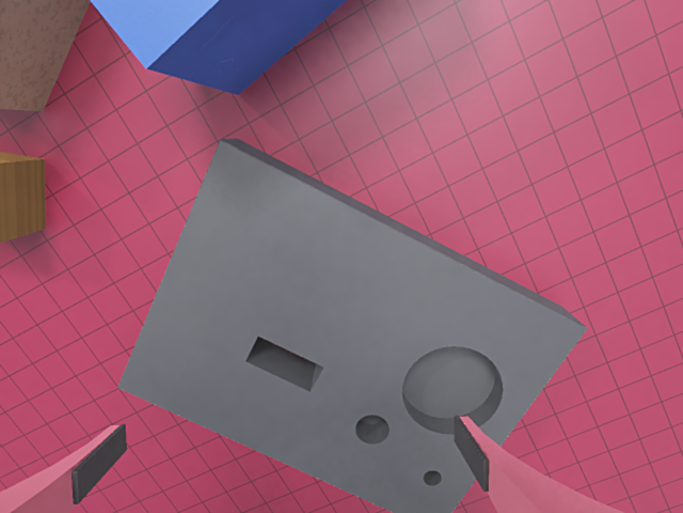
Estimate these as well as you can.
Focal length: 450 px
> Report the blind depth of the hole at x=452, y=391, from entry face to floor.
1.2 cm
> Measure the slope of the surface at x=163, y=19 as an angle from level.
0 degrees
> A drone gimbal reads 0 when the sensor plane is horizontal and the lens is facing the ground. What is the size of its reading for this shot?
16 degrees
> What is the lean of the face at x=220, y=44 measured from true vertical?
0 degrees
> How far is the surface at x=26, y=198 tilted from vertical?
0 degrees
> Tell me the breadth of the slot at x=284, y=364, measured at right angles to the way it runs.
1.4 cm
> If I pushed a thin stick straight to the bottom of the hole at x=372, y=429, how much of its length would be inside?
1.4 cm
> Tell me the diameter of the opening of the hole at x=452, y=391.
4.3 cm
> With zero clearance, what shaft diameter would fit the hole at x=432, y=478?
0.8 cm
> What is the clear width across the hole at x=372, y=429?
1.5 cm
